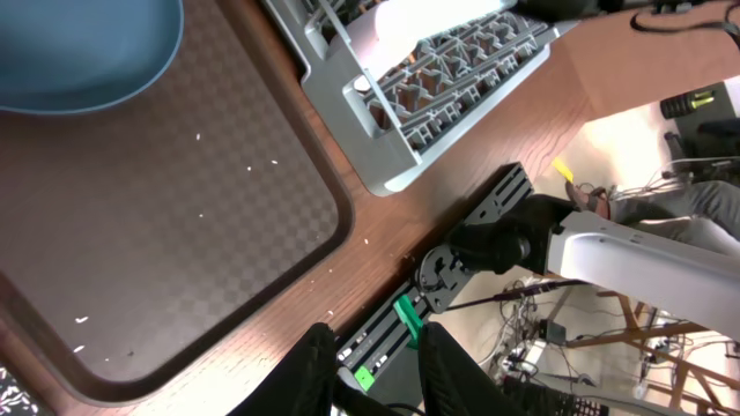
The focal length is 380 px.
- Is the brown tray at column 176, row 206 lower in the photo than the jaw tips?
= No
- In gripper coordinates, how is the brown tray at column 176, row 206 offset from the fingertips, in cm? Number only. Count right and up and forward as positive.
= (-18.2, -7.8, 24.1)
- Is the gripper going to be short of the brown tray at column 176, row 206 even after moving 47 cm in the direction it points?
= No
